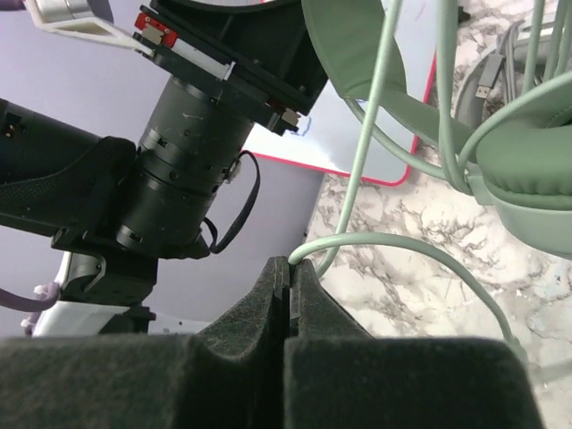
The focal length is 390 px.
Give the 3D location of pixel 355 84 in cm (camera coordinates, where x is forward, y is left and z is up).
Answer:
(22.2, -4.0, 7.5)

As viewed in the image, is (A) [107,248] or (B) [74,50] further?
(B) [74,50]

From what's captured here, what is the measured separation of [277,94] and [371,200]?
0.49 meters

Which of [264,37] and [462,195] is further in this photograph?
[462,195]

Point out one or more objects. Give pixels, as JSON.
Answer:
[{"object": "thin mint-green cable", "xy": [374, 238]}]

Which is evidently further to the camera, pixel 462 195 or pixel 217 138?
pixel 462 195

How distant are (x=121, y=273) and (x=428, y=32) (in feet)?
1.79

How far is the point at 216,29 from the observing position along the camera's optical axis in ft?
0.69

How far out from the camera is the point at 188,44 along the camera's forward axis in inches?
7.91

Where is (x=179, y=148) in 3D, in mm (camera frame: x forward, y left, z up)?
(226, 61, 38)

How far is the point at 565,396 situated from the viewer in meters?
0.36

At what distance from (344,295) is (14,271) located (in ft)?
2.00

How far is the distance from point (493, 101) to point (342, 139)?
221 mm

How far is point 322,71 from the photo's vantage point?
22.8 cm

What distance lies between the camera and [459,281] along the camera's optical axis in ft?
1.62

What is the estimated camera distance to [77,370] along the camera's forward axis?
33mm

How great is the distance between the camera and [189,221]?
0.25m

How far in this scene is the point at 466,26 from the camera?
55.9 cm
